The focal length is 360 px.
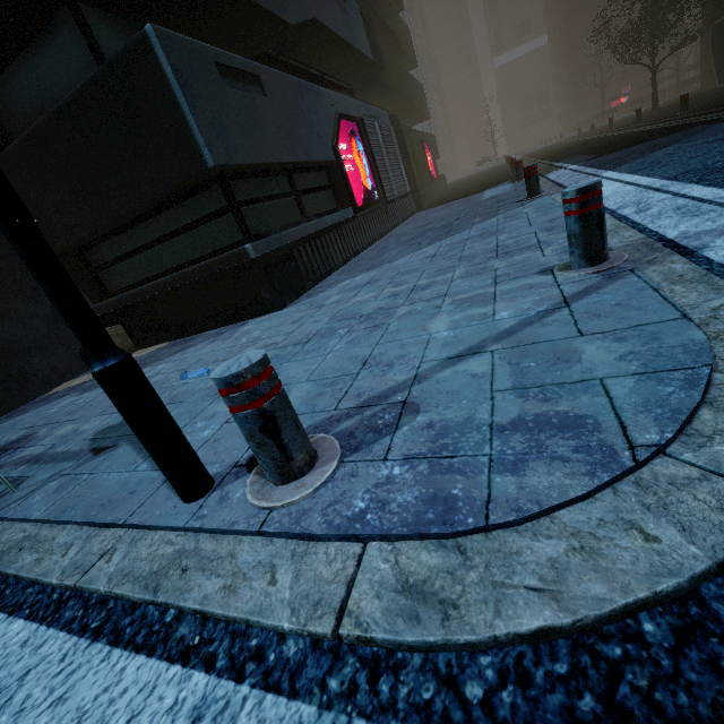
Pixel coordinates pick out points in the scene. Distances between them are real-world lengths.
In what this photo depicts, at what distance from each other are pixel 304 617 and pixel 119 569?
0.95 meters

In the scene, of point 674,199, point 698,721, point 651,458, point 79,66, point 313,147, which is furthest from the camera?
point 313,147

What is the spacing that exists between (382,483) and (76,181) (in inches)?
265

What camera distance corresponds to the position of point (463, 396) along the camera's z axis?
1.69 metres

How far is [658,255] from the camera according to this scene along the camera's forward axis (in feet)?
7.98

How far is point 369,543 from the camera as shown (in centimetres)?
117

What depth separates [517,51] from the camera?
71375mm

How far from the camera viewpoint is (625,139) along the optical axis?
11602 millimetres

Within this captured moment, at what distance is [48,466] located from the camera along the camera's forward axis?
9.13ft

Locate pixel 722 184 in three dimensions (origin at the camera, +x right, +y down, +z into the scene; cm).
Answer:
(344, -169, 346)

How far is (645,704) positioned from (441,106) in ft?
256

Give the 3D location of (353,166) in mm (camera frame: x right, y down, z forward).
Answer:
(-209, -4809, 8922)

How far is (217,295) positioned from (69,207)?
9.13 feet

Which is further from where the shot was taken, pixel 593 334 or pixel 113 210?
pixel 113 210

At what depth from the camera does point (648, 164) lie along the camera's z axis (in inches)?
232

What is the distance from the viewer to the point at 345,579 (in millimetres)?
1084

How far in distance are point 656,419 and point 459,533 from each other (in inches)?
29.7

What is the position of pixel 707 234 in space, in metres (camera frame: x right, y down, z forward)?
(2.43, -0.90, 2.55)

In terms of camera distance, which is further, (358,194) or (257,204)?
(358,194)

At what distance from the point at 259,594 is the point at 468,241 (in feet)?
16.2

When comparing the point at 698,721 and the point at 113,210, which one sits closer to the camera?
the point at 698,721

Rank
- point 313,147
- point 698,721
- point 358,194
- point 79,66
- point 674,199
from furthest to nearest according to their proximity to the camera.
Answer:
point 358,194
point 313,147
point 79,66
point 674,199
point 698,721

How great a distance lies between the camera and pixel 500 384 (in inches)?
65.8
